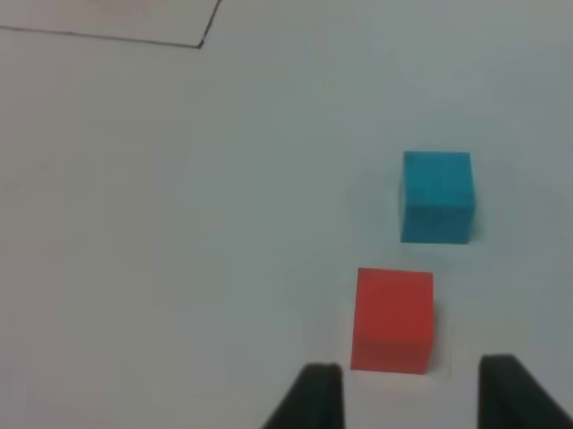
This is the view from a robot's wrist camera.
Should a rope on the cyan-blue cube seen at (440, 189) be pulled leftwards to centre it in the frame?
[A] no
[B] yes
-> B
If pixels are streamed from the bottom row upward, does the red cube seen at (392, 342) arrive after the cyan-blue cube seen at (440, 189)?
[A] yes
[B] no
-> B
